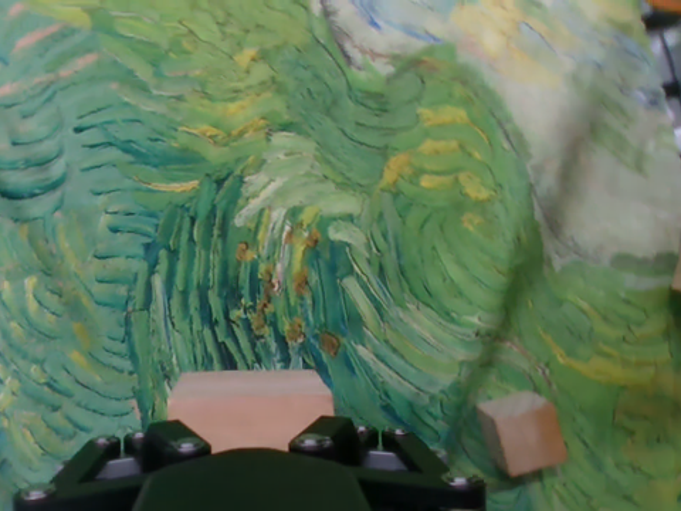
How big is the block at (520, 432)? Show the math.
Physical span ≈ 3.8 cm
Edge pixels: (486, 443), (558, 422)
Span in the image = √((558 − 486)² + (443 − 422)²) = 75 px
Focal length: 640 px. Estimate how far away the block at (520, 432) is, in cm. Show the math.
Distance from the camera = focal length × physical span ÷ span in the image = 640 × 3.8 ÷ 75 = 32.4 cm
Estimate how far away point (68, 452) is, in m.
0.348
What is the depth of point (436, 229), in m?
0.352
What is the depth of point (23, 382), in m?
0.347
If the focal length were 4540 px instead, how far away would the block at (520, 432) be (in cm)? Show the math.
Distance from the camera = focal length × physical span ÷ span in the image = 4540 × 3.8 ÷ 75 = 230.0 cm
